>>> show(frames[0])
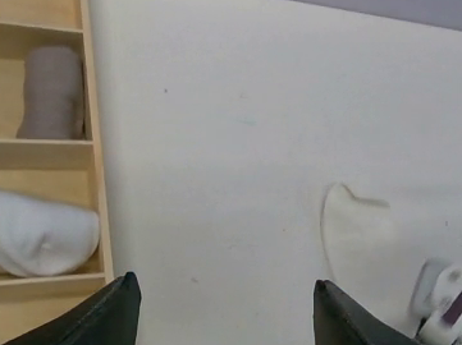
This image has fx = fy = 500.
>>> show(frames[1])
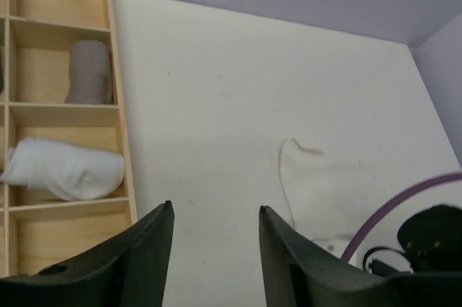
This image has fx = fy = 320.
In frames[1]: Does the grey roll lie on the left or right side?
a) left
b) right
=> a
